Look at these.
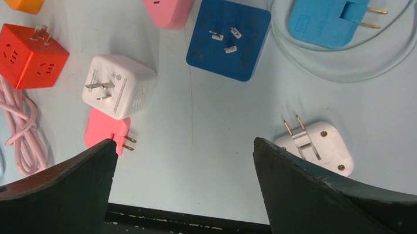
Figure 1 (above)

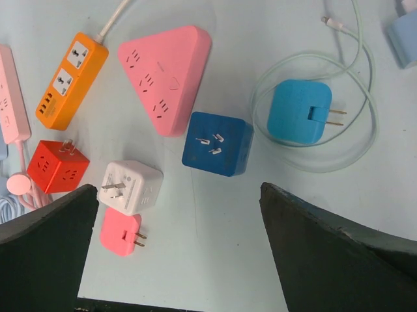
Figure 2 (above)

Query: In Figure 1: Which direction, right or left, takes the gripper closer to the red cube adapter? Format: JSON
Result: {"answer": "left"}
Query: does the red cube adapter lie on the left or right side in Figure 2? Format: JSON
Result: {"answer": "left"}
